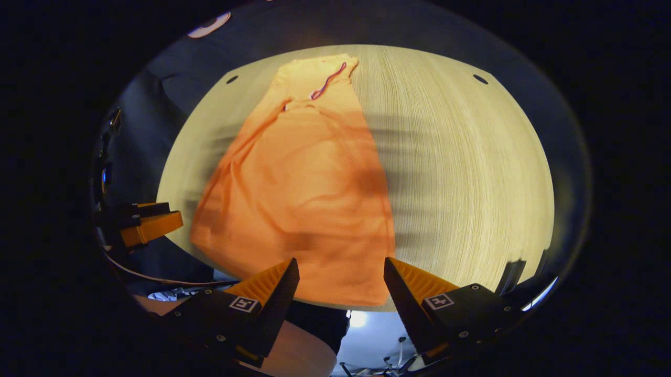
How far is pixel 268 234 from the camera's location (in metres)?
0.216

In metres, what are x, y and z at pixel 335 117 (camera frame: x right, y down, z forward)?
(-0.002, -0.140, 0.249)

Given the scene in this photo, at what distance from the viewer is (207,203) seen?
24.8 centimetres

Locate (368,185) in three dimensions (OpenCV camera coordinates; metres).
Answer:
(0.041, -0.010, 0.215)

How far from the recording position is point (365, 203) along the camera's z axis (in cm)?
20.9

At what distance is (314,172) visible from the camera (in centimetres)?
22.7

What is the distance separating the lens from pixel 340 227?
0.205 metres

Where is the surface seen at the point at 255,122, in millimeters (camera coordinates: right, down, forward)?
(-149, -147, 259)

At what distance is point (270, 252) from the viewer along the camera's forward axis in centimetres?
21.0

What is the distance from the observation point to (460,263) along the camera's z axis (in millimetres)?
167

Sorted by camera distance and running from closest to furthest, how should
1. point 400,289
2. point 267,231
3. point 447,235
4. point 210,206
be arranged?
point 400,289
point 447,235
point 267,231
point 210,206

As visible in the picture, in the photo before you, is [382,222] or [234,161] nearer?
[382,222]

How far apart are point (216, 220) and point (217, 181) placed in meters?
0.081

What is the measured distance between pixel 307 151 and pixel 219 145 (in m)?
0.221

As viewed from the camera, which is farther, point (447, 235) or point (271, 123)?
point (271, 123)

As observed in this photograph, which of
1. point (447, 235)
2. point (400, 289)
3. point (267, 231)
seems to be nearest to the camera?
point (400, 289)

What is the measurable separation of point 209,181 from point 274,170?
158 millimetres

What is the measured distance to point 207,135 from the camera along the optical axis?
0.310 metres

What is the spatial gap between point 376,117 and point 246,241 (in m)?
0.300

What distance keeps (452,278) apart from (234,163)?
0.401 meters

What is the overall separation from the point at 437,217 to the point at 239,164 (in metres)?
0.317

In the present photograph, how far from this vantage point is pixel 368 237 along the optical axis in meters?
0.197

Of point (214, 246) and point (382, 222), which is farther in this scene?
point (214, 246)
